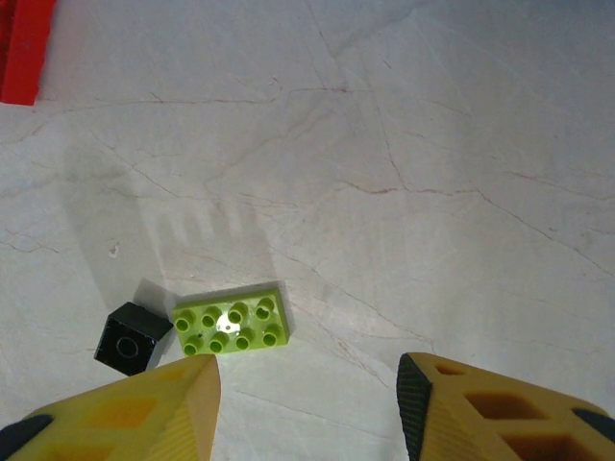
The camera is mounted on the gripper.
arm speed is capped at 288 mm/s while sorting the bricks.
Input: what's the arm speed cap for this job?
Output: 288 mm/s
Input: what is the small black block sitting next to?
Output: the black block is next to the lime green brick.
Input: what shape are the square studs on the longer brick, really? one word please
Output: round
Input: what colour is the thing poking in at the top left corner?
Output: bright red
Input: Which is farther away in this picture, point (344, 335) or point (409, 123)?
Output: point (344, 335)
